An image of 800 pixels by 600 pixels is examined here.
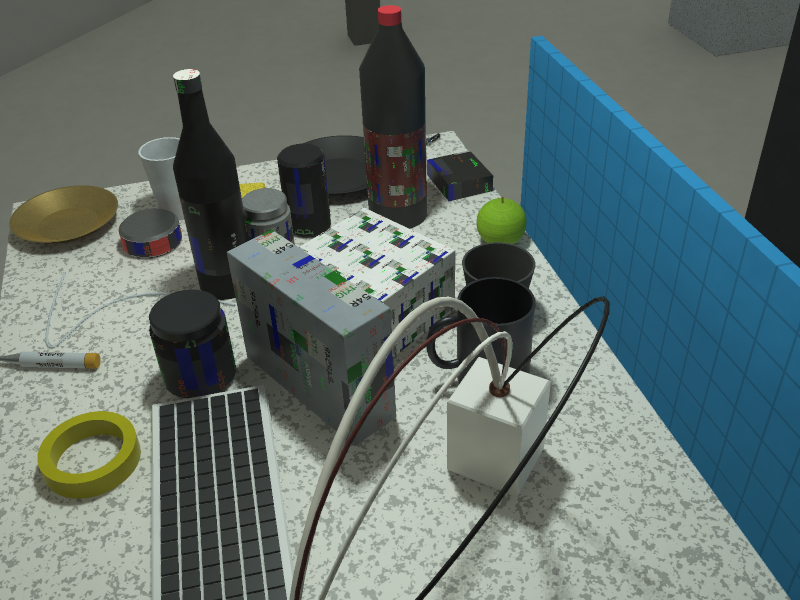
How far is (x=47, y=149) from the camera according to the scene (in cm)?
319.0

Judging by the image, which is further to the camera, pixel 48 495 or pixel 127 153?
pixel 127 153

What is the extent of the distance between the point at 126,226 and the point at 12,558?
0.531 metres

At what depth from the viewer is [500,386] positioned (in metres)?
0.836

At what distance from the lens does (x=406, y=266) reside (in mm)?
1029

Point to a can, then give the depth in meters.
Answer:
(305, 188), 1.199 meters

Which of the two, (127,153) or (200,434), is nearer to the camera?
(200,434)

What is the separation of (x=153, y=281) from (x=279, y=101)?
239.0 centimetres

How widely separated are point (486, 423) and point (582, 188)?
2.120ft

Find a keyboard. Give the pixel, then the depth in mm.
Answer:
(218, 500), 865 mm

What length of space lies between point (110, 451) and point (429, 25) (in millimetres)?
3438

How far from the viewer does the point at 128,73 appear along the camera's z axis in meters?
3.709

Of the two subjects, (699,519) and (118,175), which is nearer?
(699,519)

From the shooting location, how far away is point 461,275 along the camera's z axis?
3.837 ft

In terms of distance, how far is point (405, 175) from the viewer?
1.205 metres

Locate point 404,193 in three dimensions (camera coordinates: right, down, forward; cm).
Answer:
(0.6, -15.2, 122.3)

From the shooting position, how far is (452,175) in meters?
1.321

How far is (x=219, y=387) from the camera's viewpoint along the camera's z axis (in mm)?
998

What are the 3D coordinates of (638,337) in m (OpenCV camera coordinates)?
(0.355, 0.056, 1.278)
